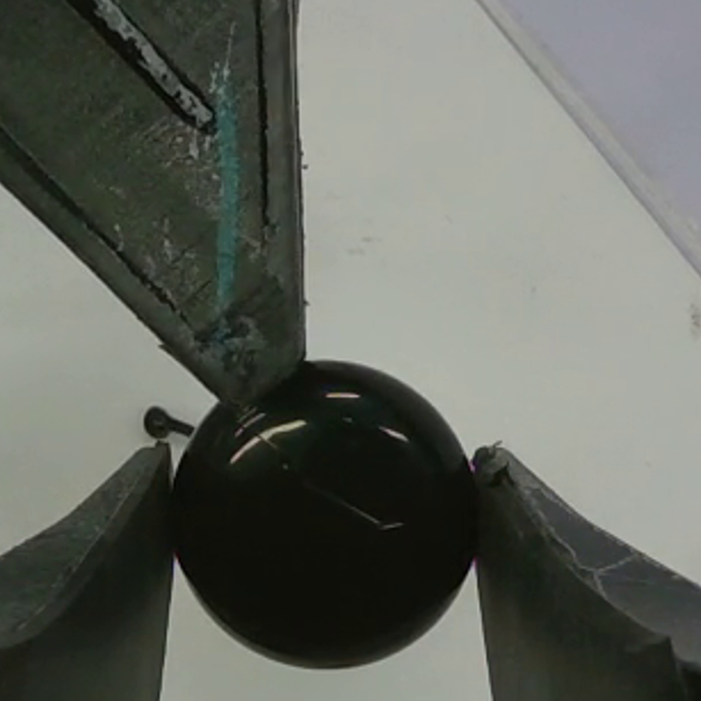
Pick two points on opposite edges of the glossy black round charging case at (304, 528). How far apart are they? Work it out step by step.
True span ≈ 4.7 cm
Endpoints: (191, 586), (462, 450)
Apparent span = sqrt((462 - 191)^2 + (586 - 450)^2) = 303 px
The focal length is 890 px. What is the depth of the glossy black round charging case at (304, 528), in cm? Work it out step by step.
Distance = focal length * true span / apparent span = 890 * 4.7 / 303 = 13.8 cm
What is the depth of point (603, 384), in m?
0.545
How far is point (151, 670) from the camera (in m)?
0.124
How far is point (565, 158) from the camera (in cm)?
66.5
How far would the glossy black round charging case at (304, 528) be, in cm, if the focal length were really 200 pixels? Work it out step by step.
Distance = focal length * true span / apparent span = 200 * 4.7 / 303 = 3.1 cm
